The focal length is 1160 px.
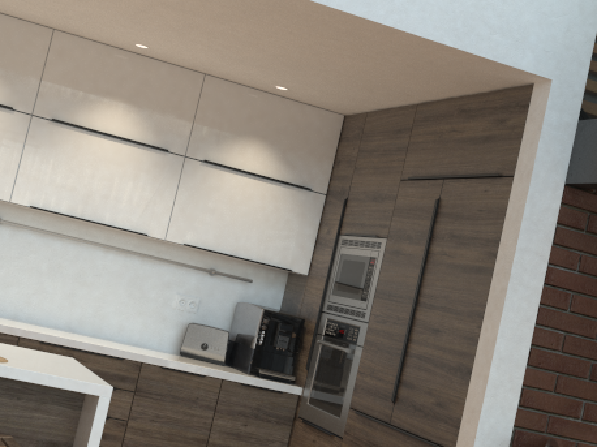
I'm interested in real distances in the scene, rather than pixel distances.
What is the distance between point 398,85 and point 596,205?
46.4 inches

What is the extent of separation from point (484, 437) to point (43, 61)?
9.89 ft

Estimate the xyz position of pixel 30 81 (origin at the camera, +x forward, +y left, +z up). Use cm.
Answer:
(599, 141, 74)

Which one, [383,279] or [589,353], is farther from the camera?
[383,279]

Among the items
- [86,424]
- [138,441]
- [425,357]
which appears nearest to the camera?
[86,424]

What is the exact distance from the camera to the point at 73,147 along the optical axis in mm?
6082

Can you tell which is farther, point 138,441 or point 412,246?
point 138,441

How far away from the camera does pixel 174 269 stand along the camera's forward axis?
21.7 feet

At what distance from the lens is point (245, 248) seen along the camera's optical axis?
21.1 feet

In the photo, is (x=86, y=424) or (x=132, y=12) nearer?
(x=86, y=424)

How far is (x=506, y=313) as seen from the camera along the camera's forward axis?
4652 millimetres

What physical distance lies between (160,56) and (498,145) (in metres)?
2.05

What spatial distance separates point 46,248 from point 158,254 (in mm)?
641

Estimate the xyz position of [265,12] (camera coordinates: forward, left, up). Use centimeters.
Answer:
(466, 14, 86)

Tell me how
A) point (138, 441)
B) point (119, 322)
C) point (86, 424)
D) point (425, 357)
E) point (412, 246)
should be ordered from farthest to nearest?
point (119, 322)
point (138, 441)
point (412, 246)
point (425, 357)
point (86, 424)

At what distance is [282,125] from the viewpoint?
6.51 meters

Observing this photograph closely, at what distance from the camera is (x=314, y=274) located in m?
6.51

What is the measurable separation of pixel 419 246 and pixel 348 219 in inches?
34.7

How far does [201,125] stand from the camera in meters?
6.33

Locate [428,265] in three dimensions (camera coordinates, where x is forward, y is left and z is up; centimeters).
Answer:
(530, -59, -19)

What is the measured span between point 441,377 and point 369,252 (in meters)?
1.10

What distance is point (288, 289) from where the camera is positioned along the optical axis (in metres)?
6.81

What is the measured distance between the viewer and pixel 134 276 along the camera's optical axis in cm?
654
